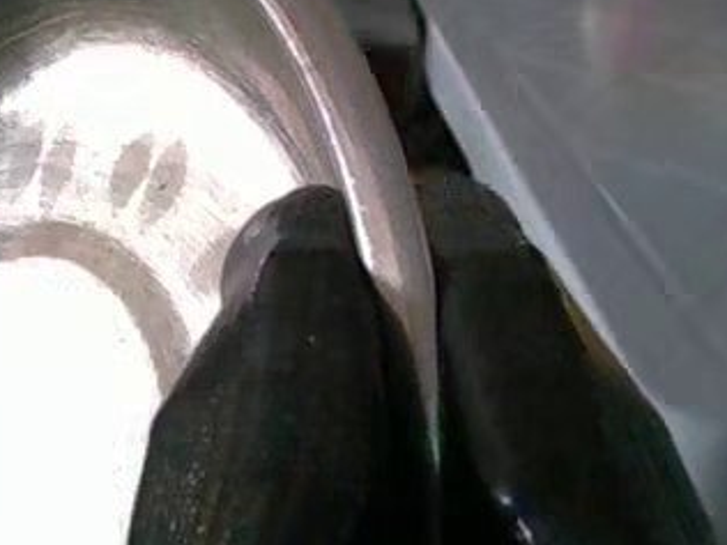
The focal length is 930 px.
1. What depth does the camera see the spot at pixel <675, 249> at? Report lengths in metres.
0.330 m
2. Where along the depth axis is the spot at pixel <178, 421>, counting from the camera? Report lengths in metres.
0.065 m
3. So how much further back is the spot at pixel <725, 320> than the spot at pixel <14, 534>, then? Report lengths in metres.
0.150 m
4. What's the camera depth reading for the spot at pixel <102, 113>? Report lengths in metres.
0.148 m
5. Looking at this photo, what's the depth of the spot at pixel <504, 426>? Report lengths in metres.
0.063 m
6. Say the depth of the spot at pixel <355, 139>. Report lengths in metres.
0.082 m
